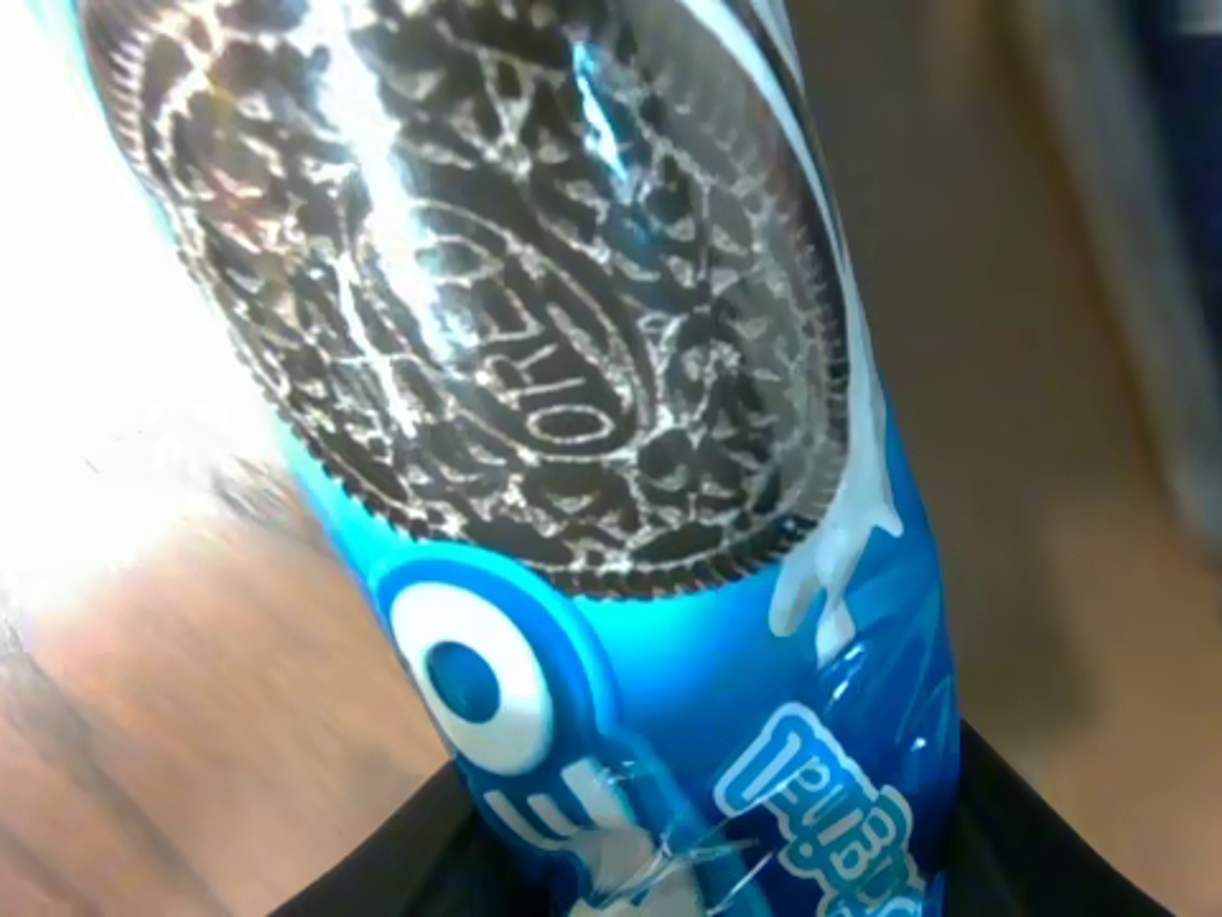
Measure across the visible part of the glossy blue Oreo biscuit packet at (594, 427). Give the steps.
Physical size ≈ 4.2 cm
Edge pixels: (316, 506), (870, 350)
Apparent size = √((870 − 316)² + (506 − 350)²) = 576 px
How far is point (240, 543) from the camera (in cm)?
11.6
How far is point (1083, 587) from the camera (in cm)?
14.3
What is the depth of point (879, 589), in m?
0.065
